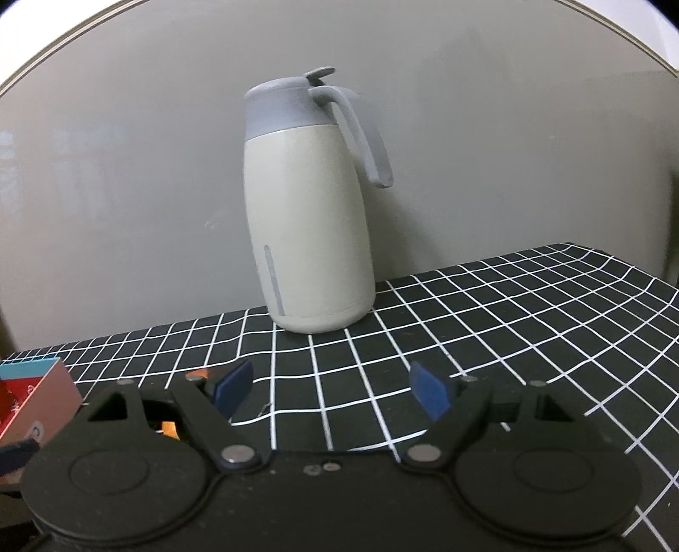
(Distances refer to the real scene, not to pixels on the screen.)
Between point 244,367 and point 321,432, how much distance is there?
112 millimetres

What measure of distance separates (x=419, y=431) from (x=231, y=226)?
0.347m

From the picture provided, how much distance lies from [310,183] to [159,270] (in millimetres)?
284

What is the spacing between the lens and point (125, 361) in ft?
1.064

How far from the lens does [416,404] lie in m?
0.212

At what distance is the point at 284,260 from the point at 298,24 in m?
0.338

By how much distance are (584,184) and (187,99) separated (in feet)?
2.285

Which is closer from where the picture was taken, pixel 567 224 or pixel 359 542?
pixel 359 542

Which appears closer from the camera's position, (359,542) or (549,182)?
(359,542)

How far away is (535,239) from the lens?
463 millimetres

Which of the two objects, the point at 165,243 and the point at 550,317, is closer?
the point at 550,317

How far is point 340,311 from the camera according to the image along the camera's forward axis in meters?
0.321

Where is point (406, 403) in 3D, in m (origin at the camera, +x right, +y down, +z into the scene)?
(0.054, 0.085, 0.215)

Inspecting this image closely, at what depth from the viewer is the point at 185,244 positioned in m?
0.412

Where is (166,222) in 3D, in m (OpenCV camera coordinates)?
(-0.235, -0.091, 0.398)

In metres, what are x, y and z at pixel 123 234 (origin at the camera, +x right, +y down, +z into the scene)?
(-0.313, -0.078, 0.394)

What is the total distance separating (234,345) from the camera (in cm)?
33.1

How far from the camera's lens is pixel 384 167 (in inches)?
10.24

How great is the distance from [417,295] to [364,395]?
0.179 m

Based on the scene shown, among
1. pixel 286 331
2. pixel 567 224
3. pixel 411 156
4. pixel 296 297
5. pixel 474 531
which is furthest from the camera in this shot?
pixel 567 224

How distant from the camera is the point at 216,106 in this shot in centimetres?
35.4

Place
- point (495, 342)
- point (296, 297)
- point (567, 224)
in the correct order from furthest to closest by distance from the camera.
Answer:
point (567, 224) → point (296, 297) → point (495, 342)

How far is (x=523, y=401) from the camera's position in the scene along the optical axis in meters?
0.073
